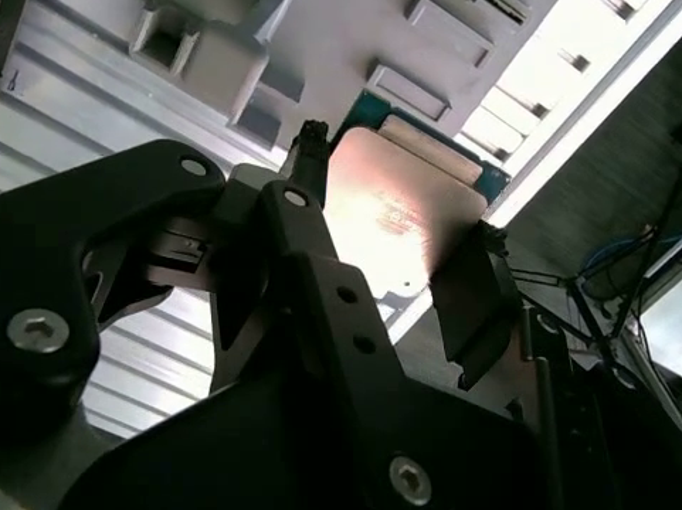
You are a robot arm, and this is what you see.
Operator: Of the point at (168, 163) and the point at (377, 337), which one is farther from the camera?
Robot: the point at (168, 163)
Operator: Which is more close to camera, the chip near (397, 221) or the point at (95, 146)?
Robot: the chip near (397, 221)
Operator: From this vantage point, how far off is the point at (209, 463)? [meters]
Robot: 0.063 m
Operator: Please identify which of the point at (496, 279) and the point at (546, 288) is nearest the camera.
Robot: the point at (496, 279)
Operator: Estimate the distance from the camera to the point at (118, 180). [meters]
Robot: 0.092 m
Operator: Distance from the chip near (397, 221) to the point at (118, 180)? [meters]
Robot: 0.074 m
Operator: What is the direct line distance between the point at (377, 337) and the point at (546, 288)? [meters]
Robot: 1.421 m
